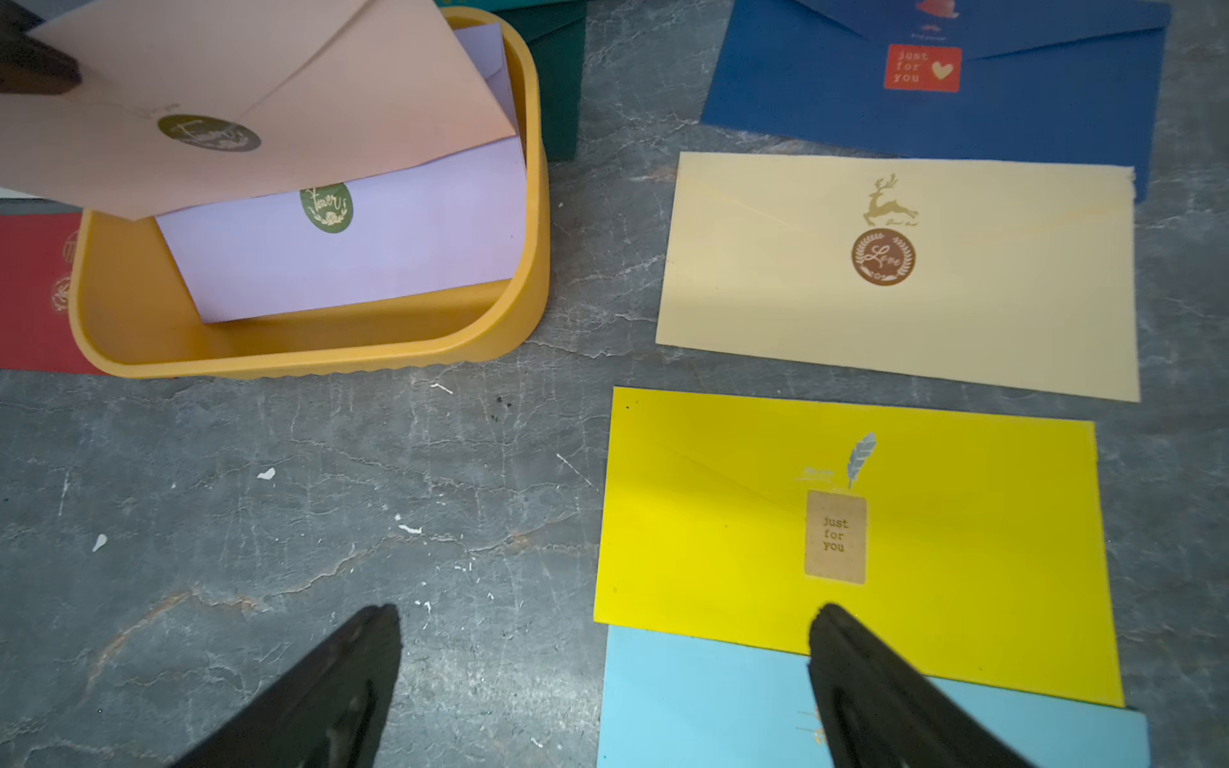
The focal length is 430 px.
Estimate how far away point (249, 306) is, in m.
0.265
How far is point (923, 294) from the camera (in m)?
0.218
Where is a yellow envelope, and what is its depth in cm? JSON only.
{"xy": [957, 270], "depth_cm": 21.7}
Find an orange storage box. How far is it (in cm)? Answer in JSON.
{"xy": [143, 334], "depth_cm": 23.6}
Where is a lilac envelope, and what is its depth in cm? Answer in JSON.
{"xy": [416, 230], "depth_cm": 23.9}
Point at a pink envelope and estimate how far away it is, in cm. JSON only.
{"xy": [232, 100], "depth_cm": 17.5}
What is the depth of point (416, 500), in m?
0.239
